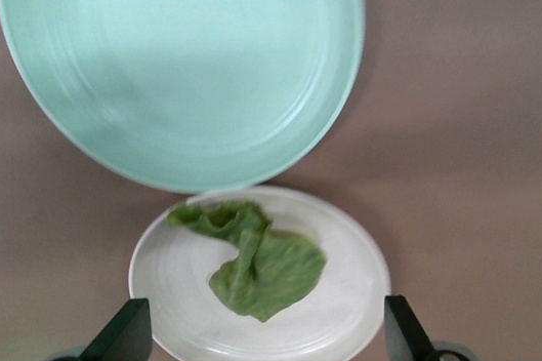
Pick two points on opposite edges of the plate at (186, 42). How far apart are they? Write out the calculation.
Physical size ~ 19.7 cm
Opposite edges: (10, 51), (361, 51)
Size in pixels = 361 - 10 = 351 px
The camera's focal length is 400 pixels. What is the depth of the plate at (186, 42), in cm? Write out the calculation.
Depth = focal length * physical size / size in pixels = 400 * 19.7 / 351 = 22.5 cm
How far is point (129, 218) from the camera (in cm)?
29.9
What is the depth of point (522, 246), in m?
0.304
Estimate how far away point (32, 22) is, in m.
0.223
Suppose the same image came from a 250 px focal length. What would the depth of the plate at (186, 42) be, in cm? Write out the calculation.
Depth = focal length * physical size / size in pixels = 250 * 19.7 / 351 = 14.0 cm
